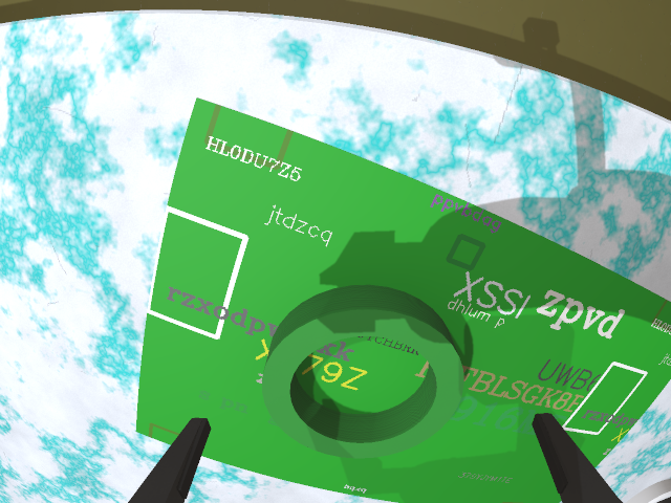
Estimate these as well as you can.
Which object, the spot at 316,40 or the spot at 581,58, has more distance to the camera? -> the spot at 581,58
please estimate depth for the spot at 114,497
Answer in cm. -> 30cm
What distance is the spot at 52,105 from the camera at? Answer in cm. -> 17cm
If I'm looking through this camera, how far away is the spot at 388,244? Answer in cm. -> 20cm
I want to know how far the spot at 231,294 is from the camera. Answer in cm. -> 21cm
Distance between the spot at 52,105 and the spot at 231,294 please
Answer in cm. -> 14cm
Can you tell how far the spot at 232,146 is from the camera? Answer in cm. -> 18cm
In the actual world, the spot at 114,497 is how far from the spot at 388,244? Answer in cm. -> 34cm
